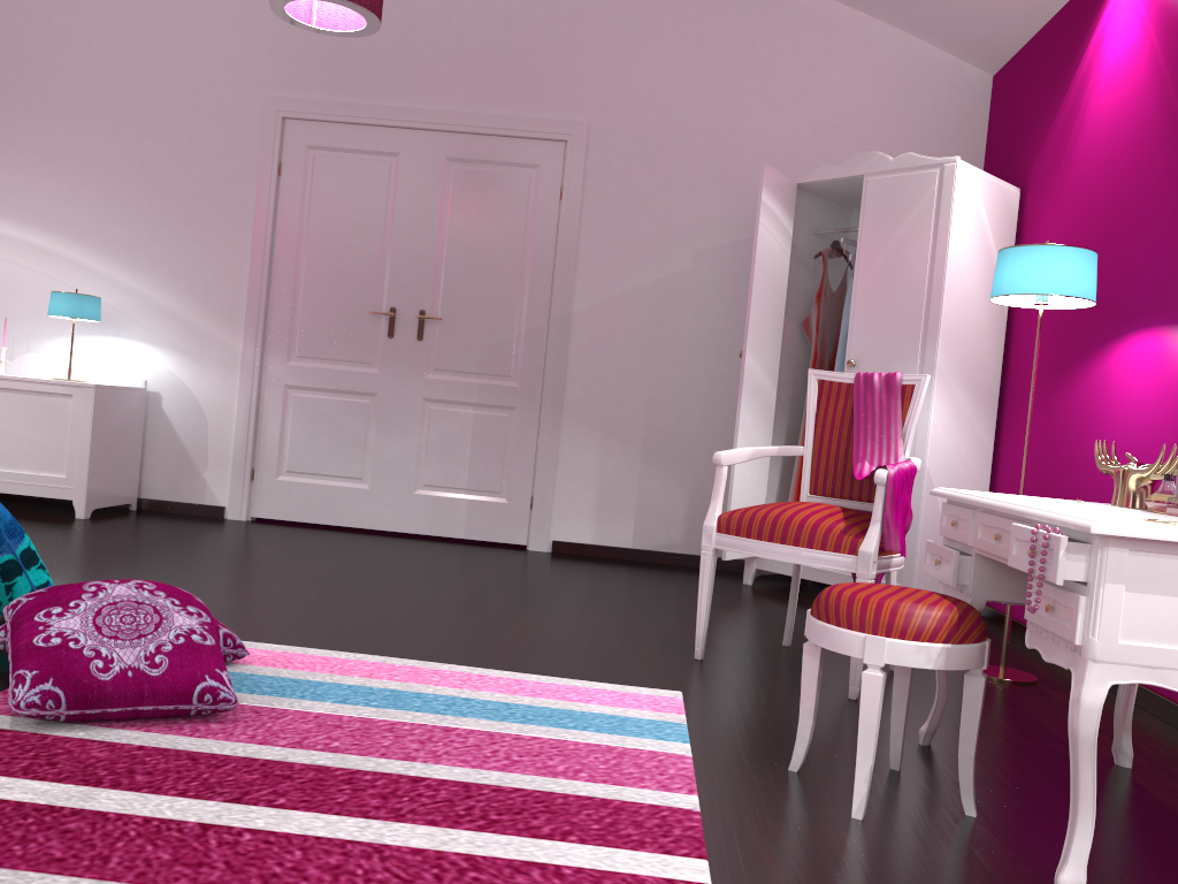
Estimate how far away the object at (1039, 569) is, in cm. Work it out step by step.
Edges: (1047, 526), (1030, 613)
Physical size ≈ 14.2 cm
Size in pixels = sqrt((1047 - 1030)^2 + (613 - 526)^2) = 89 px
Focal length ≈ 1020 px
Depth = focal length * physical size / size in pixels = 1020 * 14.2 / 89 = 162.7 cm
